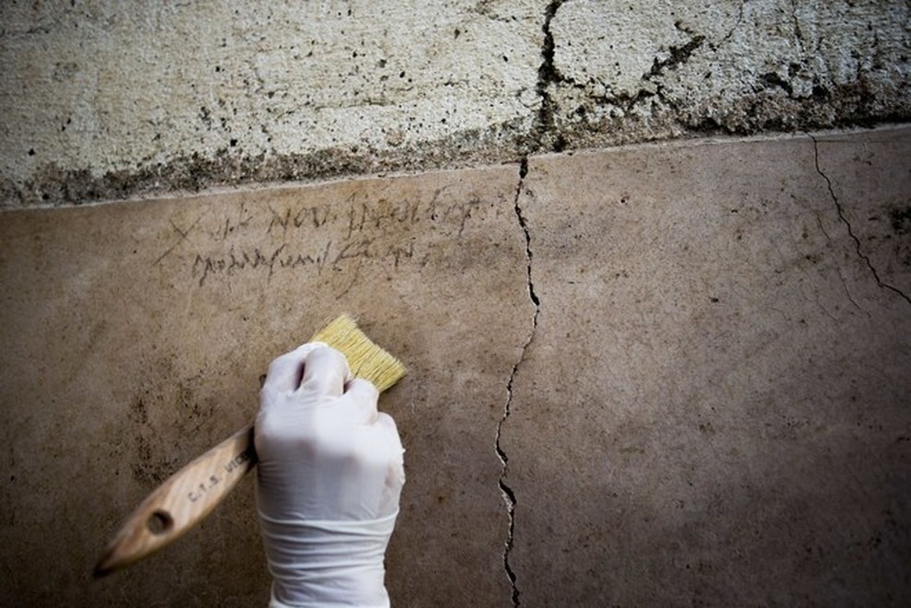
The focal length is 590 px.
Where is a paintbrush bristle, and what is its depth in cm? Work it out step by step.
Pixel: (362, 353)
Opposite edges: (326, 325), (397, 381)
Apparent size = √((397 − 326)² + (381 − 325)²) = 90 px
Actual size ≈ 6.7 cm
Depth = focal length × actual size ÷ apparent size = 590 × 6.7 ÷ 90 = 43.9 cm
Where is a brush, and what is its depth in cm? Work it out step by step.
Pixel: (227, 463)
Opposite edges: (95, 574), (374, 344)
Apparent size = √((374 − 95)² + (574 − 344)²) = 362 px
Actual size ≈ 19.6 cm
Depth = focal length × actual size ÷ apparent size = 590 × 19.6 ÷ 362 = 31.9 cm
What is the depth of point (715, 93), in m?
0.443
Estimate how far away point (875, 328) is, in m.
0.400
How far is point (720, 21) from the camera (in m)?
0.446
